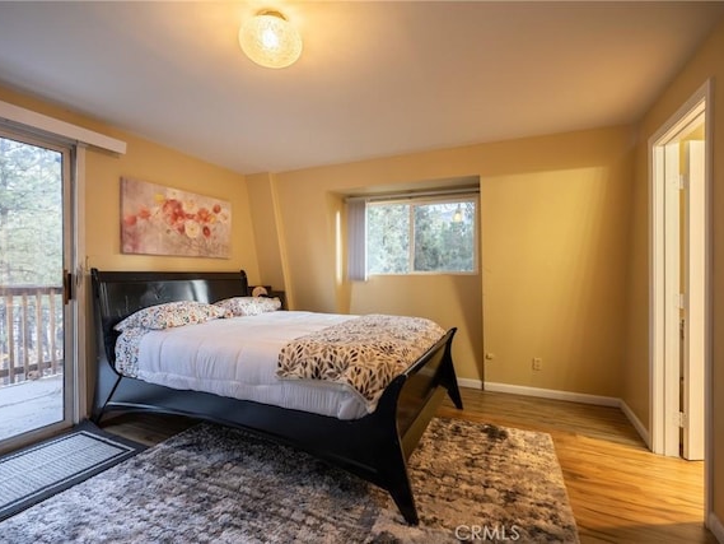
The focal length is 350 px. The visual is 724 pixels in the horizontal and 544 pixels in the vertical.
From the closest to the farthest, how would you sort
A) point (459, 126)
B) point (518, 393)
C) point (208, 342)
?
1. point (208, 342)
2. point (459, 126)
3. point (518, 393)

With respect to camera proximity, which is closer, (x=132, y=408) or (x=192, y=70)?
(x=192, y=70)

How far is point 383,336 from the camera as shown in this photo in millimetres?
2253

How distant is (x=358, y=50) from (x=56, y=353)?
10.2ft

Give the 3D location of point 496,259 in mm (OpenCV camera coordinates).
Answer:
(1361, -130, 3561)

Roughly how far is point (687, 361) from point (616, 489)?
3.32ft

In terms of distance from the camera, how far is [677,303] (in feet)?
8.00

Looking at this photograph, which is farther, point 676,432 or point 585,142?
point 585,142

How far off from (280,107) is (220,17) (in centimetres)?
92

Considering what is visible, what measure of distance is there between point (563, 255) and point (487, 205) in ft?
2.74

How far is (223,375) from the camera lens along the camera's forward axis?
220 cm

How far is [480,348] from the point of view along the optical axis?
3.91 meters

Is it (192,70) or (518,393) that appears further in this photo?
(518,393)

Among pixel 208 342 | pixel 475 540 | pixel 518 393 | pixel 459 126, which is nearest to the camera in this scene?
pixel 475 540

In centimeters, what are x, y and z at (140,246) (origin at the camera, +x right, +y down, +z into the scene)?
(-205, -24, 311)

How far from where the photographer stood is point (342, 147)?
3.44m

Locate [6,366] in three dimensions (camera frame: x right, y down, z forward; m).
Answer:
(-2.55, 0.68, 2.38)

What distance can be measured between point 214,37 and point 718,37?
8.32 ft

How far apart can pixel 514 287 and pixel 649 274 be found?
1.11 metres

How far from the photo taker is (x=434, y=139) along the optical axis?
129 inches

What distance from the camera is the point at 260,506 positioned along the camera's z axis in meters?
1.80

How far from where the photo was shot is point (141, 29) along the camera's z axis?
1730mm

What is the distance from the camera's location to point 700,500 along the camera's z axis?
1.97 meters
